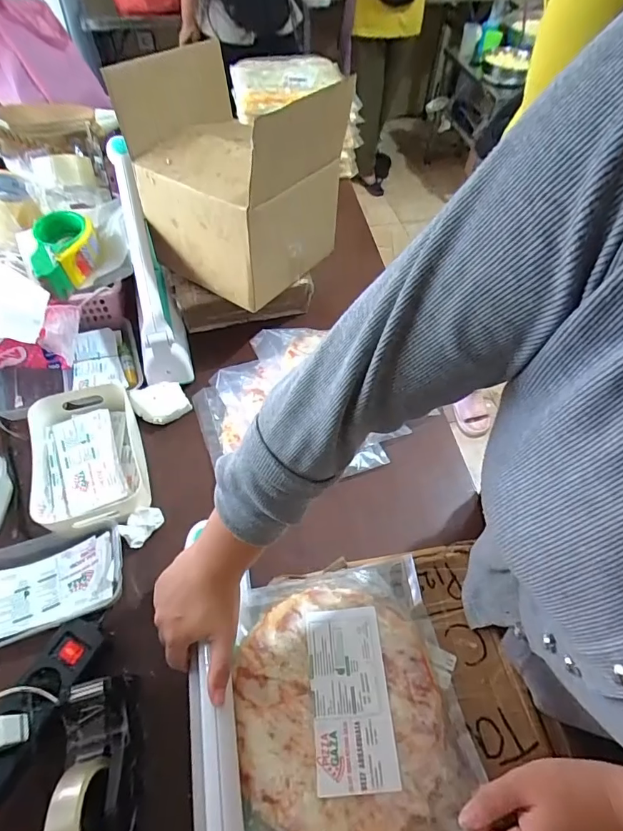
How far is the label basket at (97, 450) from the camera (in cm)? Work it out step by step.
Endpoints: (89, 388), (89, 531)
True size ≈ 20.4 cm
Size in pixels = 531 − 388 = 143 px
Focal length ≈ 450 px
Distance = focal length × true size ÷ size in pixels = 450 × 20.4 ÷ 143 = 64.2 cm
